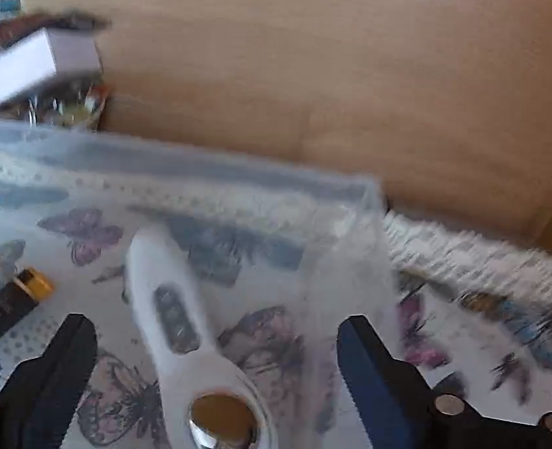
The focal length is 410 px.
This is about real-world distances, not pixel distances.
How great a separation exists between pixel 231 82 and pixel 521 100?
9.19 inches

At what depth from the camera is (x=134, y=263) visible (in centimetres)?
21.1

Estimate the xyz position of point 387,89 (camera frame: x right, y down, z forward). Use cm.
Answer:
(8.7, -10.0, 28.8)

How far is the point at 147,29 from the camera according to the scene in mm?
279

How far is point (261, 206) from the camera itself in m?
0.270

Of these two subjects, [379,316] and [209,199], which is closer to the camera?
[379,316]

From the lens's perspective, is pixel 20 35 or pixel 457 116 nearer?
pixel 20 35

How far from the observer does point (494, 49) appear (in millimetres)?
249

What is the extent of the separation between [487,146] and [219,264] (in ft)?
0.773

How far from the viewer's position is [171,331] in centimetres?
18.0

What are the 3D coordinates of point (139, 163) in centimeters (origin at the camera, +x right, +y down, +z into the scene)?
(-8.1, -3.7, 23.1)

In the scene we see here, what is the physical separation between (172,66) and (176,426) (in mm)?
263

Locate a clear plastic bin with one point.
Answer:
(364, 194)

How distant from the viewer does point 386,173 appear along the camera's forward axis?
334 millimetres

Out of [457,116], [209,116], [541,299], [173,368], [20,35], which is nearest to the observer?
[173,368]

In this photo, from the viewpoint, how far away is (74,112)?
0.263 meters

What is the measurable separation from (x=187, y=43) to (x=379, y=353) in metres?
0.270

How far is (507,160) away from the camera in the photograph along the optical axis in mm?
303
